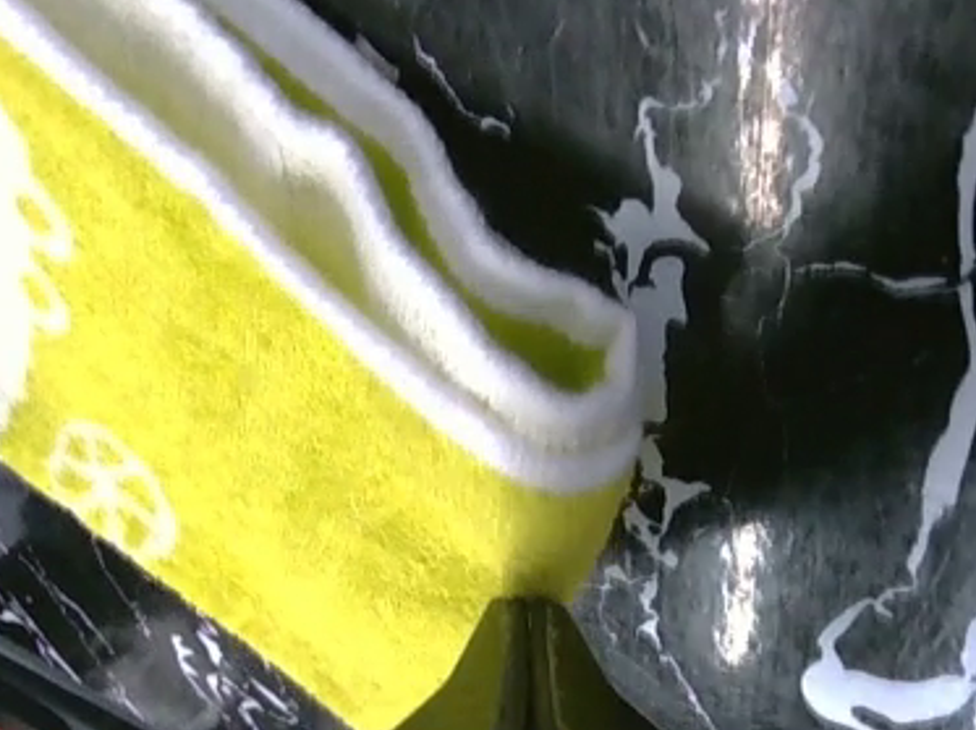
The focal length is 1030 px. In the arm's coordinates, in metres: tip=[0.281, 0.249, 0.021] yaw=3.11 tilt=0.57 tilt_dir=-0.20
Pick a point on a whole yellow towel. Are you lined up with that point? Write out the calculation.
Whole yellow towel: pixel (17, 129)
Spot straight below the gripper: (572, 566)
Error right in the image ≈ -0.074 m
Error up in the image ≈ 0.060 m
Image right, in the arm's axes = (cos(yaw), sin(yaw)) = (cos(3.11), sin(3.11)) = (-1.000, 0.032)
Image up, in the arm's axes = (-sin(yaw), cos(yaw)) = (-0.032, -1.000)
Move = error right × image right + error up × image up = -0.074 × (-1.000, 0.032) + 0.060 × (-0.032, -1.000) = (0.072, -0.062) m
Goal = tip + move = (0.281, 0.249) + (0.072, -0.062) = (0.353, 0.187) m
Distance to move = √(0.072² + (-0.062)²) = 0.095 m
Lined up (within 0.02 m)? 0.095 ≥ 0.02, so no
